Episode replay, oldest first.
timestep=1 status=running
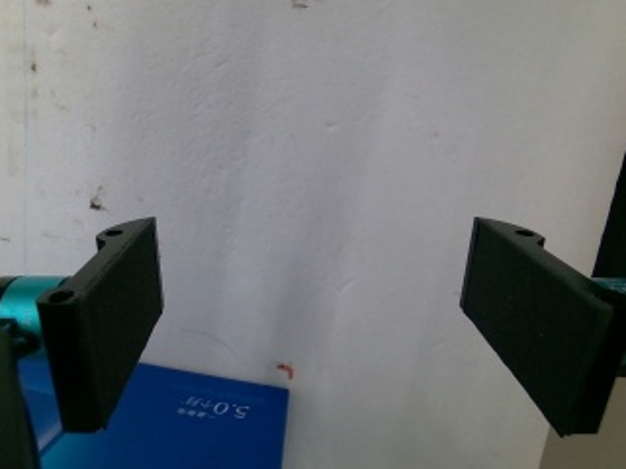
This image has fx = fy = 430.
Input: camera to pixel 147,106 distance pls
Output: 207 mm
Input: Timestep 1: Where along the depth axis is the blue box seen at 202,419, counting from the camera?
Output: 195 mm
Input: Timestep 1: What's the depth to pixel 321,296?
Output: 226 mm
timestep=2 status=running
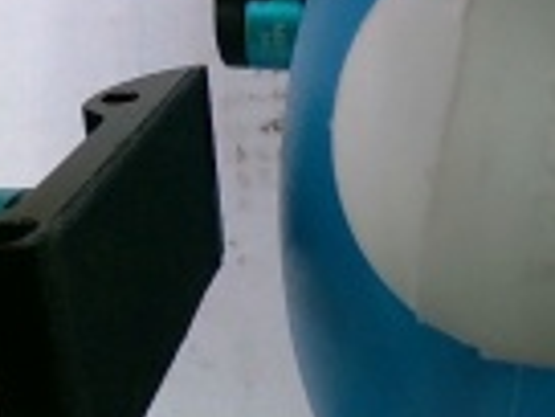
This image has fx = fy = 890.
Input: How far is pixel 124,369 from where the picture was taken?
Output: 88 mm
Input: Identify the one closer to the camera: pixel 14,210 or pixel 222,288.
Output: Pixel 14,210
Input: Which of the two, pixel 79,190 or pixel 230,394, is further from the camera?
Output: Pixel 230,394
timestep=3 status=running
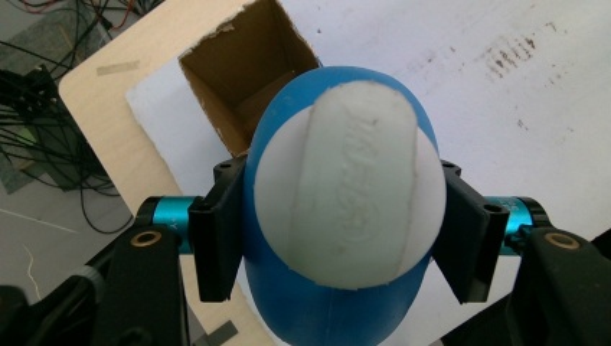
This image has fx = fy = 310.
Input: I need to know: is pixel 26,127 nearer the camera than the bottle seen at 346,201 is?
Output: No
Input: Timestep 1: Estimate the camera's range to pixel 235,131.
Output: 210 mm
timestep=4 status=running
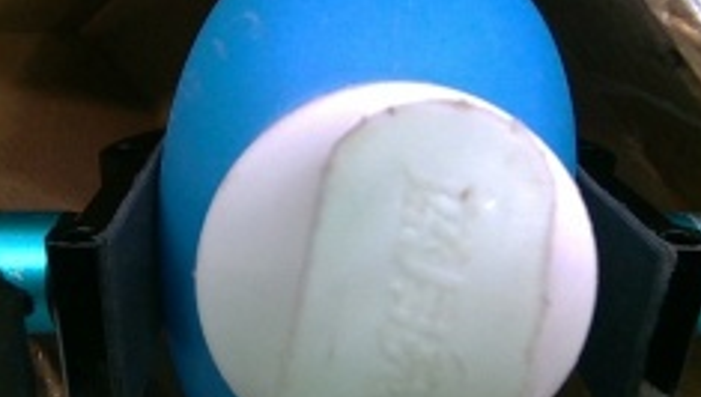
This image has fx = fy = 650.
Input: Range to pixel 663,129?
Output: 89 mm
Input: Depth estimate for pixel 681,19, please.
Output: 79 mm
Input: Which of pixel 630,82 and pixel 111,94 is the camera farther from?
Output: Pixel 111,94
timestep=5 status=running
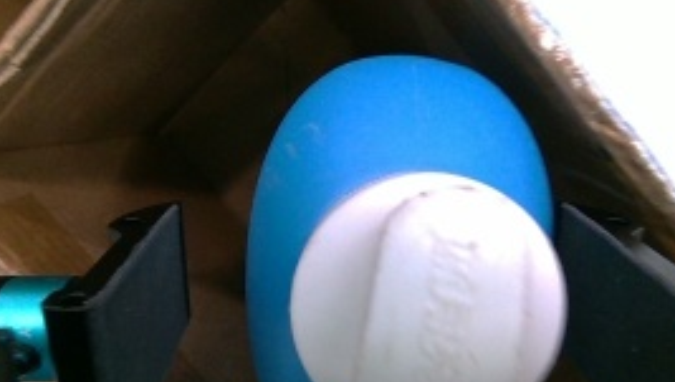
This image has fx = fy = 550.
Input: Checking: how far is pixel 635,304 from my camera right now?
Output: 78 mm
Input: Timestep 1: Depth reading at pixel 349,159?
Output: 213 mm
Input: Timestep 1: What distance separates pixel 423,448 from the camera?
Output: 243 mm
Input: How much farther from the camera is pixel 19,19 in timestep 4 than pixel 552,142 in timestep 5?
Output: 67 mm
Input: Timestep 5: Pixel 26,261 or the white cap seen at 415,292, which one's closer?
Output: The white cap seen at 415,292
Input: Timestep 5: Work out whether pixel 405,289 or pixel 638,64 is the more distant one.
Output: Pixel 638,64
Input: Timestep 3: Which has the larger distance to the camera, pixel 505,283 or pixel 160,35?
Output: Pixel 160,35
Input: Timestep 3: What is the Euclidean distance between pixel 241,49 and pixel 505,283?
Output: 408 mm
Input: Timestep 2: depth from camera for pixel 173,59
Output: 382 mm
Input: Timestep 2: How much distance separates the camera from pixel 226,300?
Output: 385 mm
